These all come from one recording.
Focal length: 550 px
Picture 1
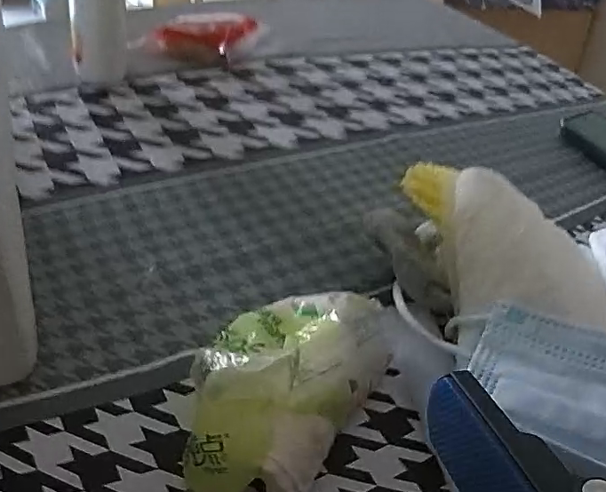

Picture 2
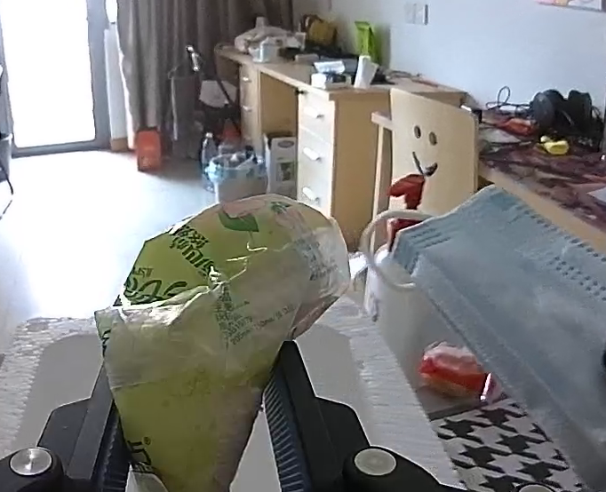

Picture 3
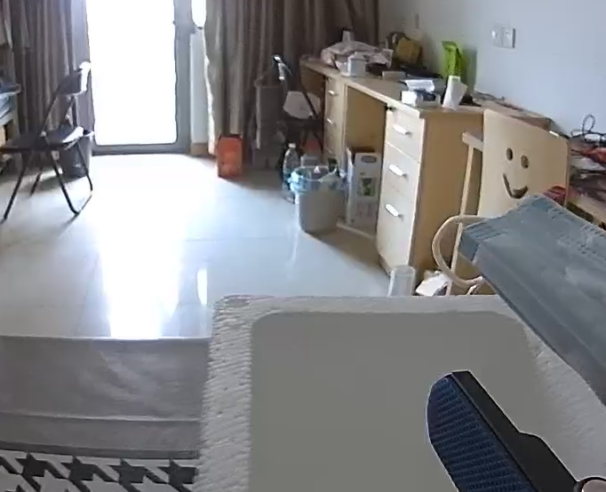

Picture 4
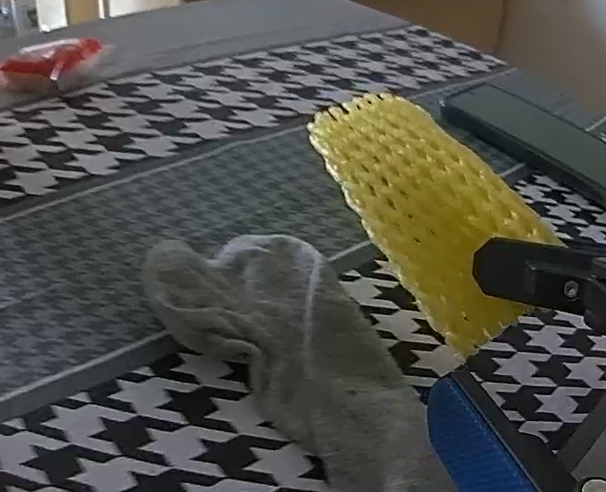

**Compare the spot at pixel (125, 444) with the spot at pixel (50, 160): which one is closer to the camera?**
The spot at pixel (125, 444)

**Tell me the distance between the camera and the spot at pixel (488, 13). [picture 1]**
About 75.5 centimetres

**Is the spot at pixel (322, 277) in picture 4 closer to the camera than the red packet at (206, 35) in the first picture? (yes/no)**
Yes

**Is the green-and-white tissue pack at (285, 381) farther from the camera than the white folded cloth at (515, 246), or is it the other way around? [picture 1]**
The white folded cloth

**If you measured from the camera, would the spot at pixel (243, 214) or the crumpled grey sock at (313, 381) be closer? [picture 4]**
The crumpled grey sock at (313, 381)

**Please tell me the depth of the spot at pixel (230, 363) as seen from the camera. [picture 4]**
About 19.0 centimetres

